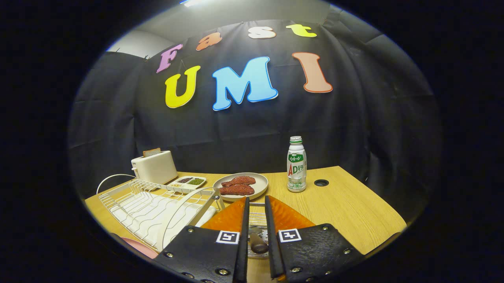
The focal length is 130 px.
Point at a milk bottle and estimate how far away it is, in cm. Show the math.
Pixel: (296, 164)
Edge pixels: (286, 164), (306, 164)
Size in the image = 306 − 286 = 20 px
Real size ≈ 6.1 cm
Depth = focal length × real size / size in the image = 130 × 6.1 / 20 = 39.6 cm
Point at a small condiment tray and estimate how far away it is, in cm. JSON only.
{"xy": [186, 182], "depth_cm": 48.8}
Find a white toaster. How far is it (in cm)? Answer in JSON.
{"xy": [154, 167], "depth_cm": 43.3}
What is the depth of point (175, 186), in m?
0.46
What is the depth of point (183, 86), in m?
0.63
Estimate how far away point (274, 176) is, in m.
0.56
